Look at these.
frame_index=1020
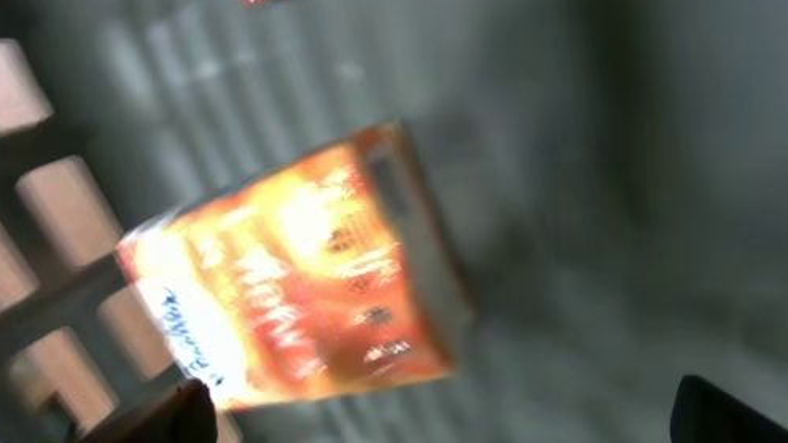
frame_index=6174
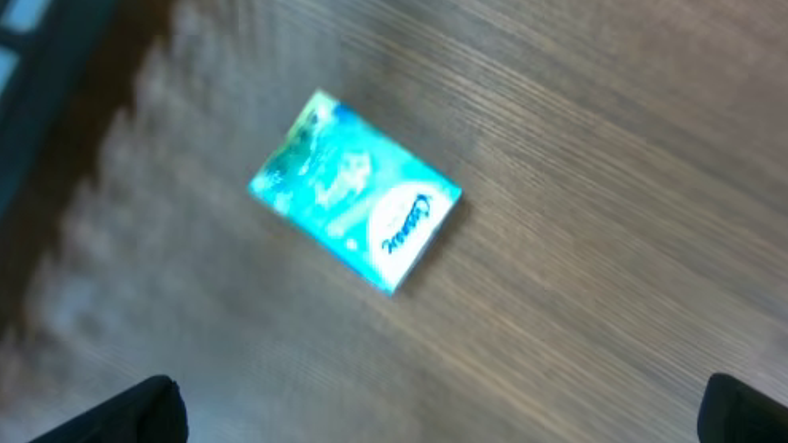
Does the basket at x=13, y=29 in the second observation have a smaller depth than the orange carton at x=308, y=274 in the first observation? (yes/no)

no

